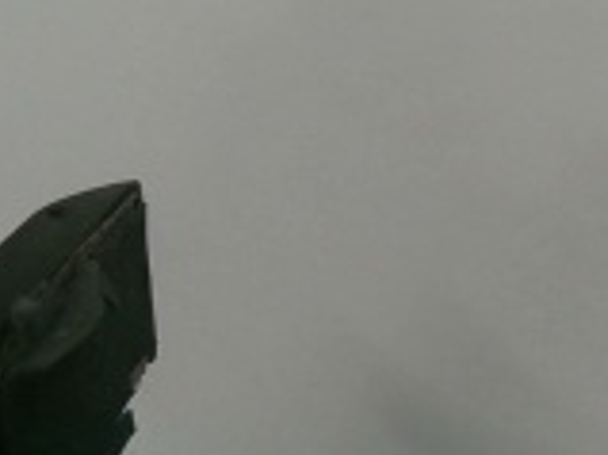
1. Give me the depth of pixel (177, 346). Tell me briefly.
16.5 centimetres from the camera.
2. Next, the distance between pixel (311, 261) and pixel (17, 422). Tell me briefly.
About 10.5 centimetres.
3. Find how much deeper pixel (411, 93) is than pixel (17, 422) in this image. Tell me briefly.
Around 11.9 centimetres deeper.
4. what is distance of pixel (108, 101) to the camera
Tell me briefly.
18.7 centimetres.
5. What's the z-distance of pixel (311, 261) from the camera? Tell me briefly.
I'd estimate 17.2 centimetres.
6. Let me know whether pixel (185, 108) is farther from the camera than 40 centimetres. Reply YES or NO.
NO
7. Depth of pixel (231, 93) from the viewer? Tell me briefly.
About 18.8 centimetres from the camera.
